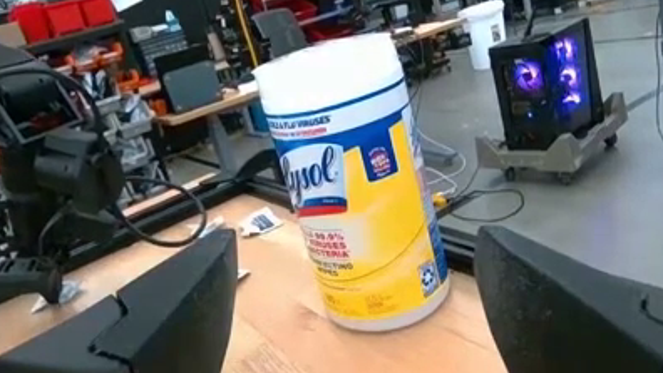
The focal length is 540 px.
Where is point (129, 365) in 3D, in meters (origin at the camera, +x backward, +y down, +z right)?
(-0.057, 0.019, -0.021)

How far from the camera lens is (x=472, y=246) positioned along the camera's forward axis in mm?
474

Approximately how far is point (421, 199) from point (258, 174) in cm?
48.3

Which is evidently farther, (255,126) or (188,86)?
(255,126)

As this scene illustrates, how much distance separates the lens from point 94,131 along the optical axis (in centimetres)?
51.8

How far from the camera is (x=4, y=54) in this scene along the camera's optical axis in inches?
20.30

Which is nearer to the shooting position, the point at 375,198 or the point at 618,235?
the point at 375,198

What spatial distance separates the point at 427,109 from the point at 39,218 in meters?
3.674

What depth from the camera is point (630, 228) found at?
196.3 centimetres

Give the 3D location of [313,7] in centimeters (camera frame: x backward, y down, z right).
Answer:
(-386.1, -130.1, -13.1)

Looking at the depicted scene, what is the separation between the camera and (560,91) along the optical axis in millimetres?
2424

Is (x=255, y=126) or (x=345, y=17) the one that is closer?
(x=255, y=126)

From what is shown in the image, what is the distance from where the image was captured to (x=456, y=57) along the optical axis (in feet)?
15.925

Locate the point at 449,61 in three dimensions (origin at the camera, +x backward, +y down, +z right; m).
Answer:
(-4.857, -1.129, 1.050)

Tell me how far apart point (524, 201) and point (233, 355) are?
2117 millimetres

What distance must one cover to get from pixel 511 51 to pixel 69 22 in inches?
78.07

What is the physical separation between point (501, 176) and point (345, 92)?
8.050 feet

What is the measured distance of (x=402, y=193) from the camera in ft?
1.250

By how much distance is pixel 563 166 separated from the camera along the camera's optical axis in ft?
7.810

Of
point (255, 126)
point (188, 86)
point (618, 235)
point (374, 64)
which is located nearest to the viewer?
point (374, 64)

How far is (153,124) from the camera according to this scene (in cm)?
226.4

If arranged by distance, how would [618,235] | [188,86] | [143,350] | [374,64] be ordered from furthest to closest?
[188,86] > [618,235] > [374,64] > [143,350]

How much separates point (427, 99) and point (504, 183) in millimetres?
1744
